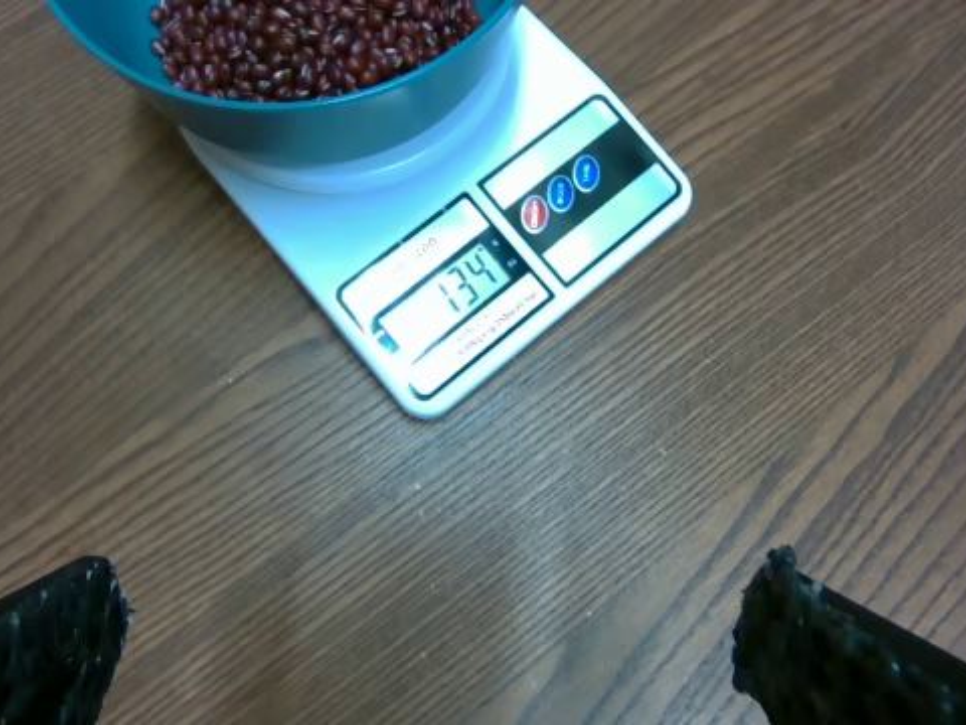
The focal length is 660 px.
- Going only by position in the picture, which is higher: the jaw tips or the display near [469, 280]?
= the display near [469, 280]
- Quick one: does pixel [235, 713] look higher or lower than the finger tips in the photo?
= lower
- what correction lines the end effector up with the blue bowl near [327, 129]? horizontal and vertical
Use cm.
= left 3.5, then up 4.9
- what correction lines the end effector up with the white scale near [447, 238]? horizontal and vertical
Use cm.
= right 0.2, then up 0.3
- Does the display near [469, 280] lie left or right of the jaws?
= right
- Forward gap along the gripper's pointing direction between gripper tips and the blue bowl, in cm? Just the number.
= 13.9
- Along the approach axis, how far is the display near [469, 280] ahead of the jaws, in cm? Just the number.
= 17.6
